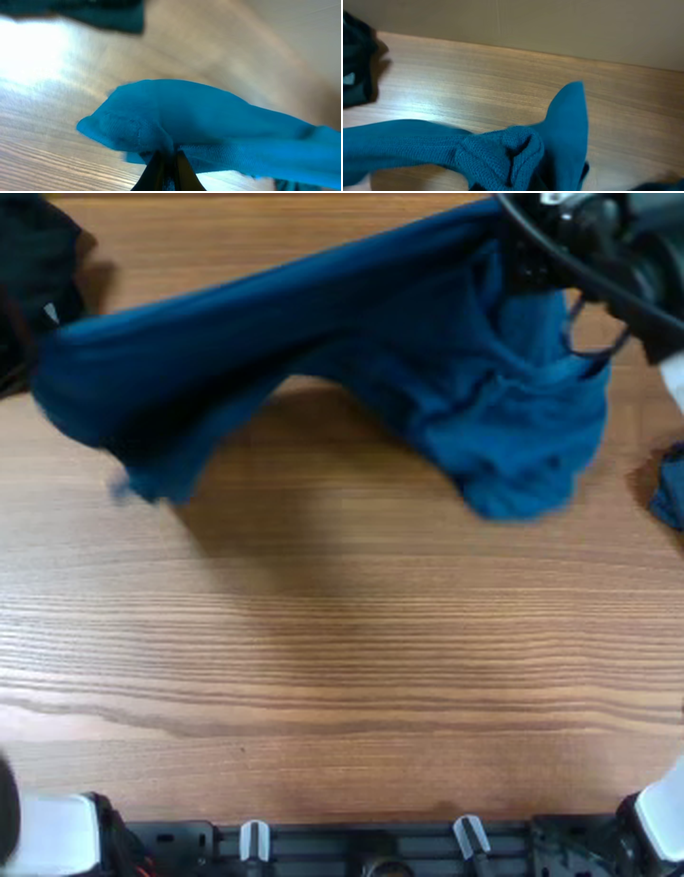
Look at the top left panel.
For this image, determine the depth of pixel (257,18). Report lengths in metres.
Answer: 0.488
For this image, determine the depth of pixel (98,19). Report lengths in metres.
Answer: 0.301
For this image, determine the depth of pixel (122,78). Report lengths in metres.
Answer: 0.351
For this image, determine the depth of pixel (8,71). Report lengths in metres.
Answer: 0.277
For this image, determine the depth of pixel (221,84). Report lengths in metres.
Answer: 0.454
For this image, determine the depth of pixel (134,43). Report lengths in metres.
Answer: 0.357
